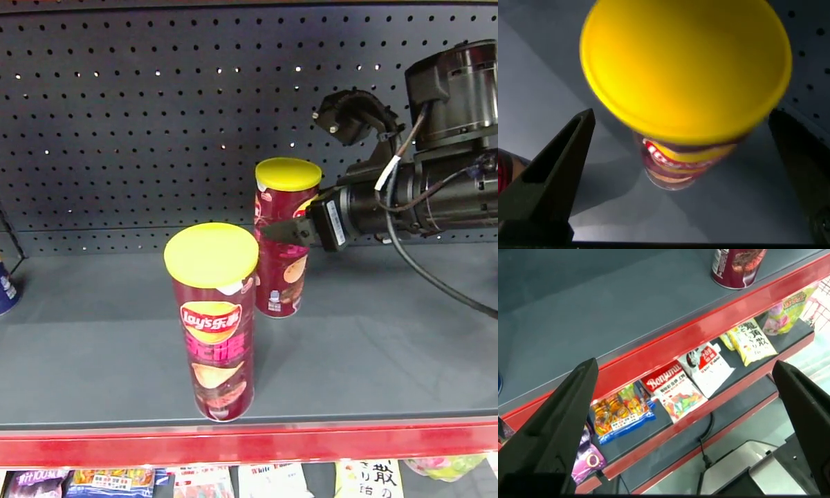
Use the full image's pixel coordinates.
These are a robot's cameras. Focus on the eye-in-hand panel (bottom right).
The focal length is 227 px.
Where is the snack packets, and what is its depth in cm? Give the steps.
Position in the image: (677, 387)
Endpoints: (660, 400), (688, 378)
Apparent span = sqrt((688 - 660)**2 + (400 - 378)**2) = 36 px
Physical span ~ 10.9 cm
Depth = focal length * physical span / apparent span = 227 * 10.9 / 36 = 68.7 cm
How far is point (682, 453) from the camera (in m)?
1.027
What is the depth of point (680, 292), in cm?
31.6
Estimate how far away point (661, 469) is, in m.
0.993
